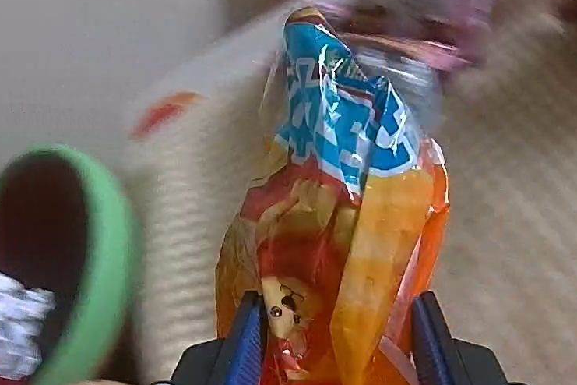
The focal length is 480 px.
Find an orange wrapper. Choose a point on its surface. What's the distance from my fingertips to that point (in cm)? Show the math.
Where the fingertips would meet: pixel (343, 319), depth: about 12.9 cm
Orange wrapper: pixel (335, 231), depth: about 11.1 cm
Ahead = object depth - fingertip depth = 11.1 - 12.9 = -1.8 cm
Right of the fingertips: about -0.2 cm
Down from the fingertips: about -2.6 cm
Total distance = sqrt(ahead^2 + right^2 + down^2) = sqrt((-1.8)^2 + (-0.2)^2 + (-2.6)^2) = 3.2 cm
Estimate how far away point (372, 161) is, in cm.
11.4
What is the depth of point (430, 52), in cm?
26.0
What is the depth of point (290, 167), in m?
0.119
